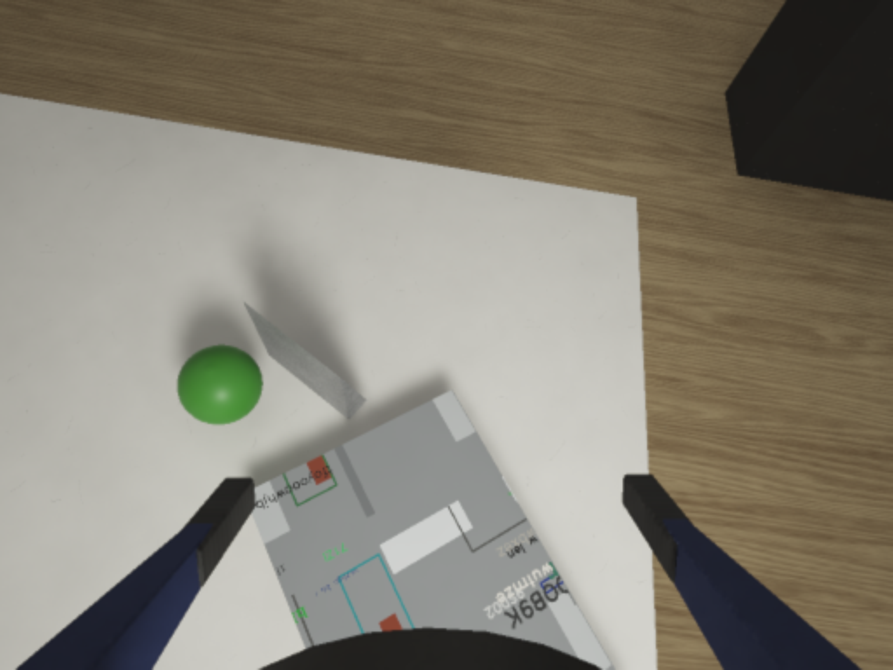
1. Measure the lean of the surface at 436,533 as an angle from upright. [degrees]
90 degrees.
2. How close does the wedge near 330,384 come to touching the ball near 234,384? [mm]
14 millimeters.
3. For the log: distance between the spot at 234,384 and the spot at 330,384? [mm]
64 millimeters.
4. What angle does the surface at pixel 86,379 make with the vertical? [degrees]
90 degrees.
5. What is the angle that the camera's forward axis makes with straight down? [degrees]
26 degrees.
